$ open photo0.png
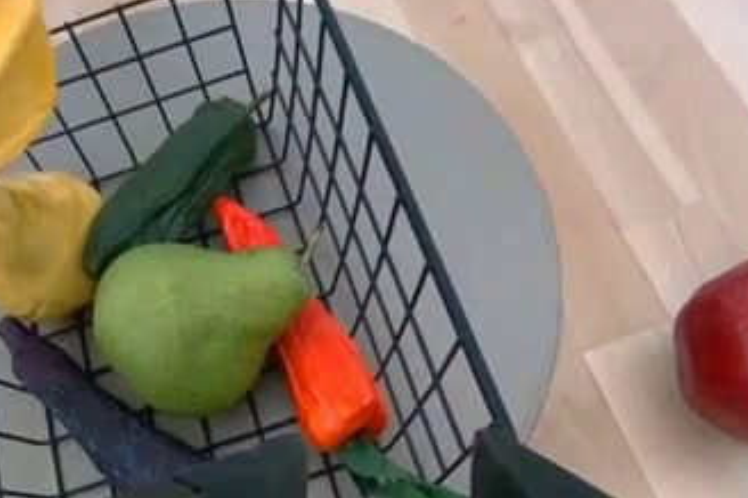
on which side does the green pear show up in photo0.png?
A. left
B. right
A. left
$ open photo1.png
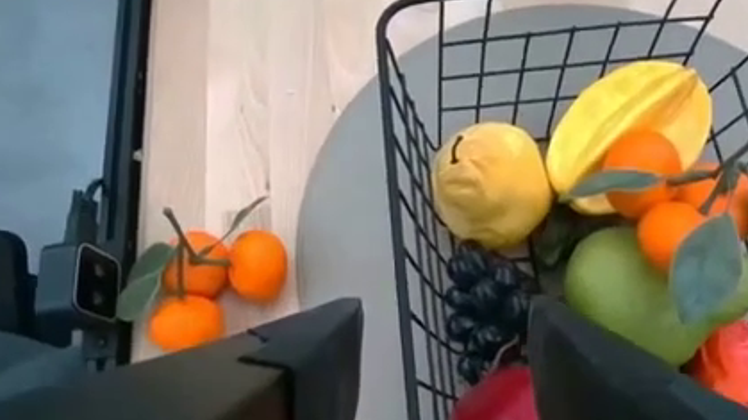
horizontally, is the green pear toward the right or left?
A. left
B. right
B. right
